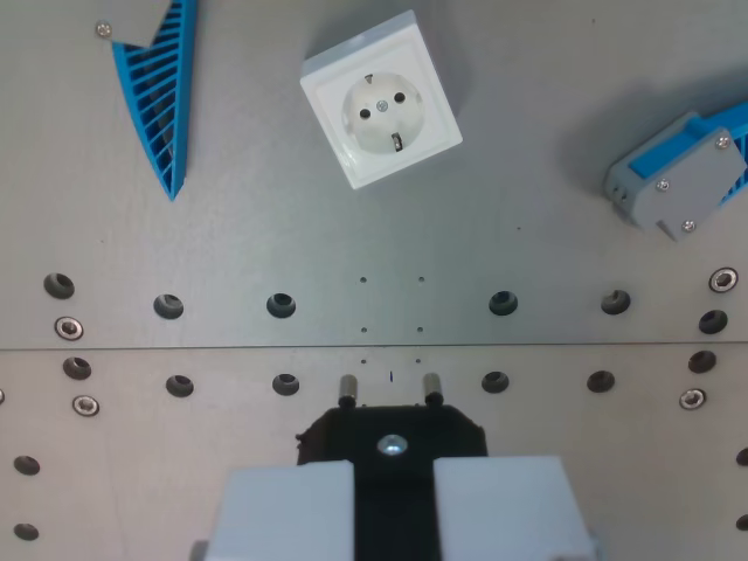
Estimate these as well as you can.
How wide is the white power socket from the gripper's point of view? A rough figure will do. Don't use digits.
Six centimetres
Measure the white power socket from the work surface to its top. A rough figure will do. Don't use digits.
Five centimetres
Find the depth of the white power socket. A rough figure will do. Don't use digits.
Thirty-five centimetres
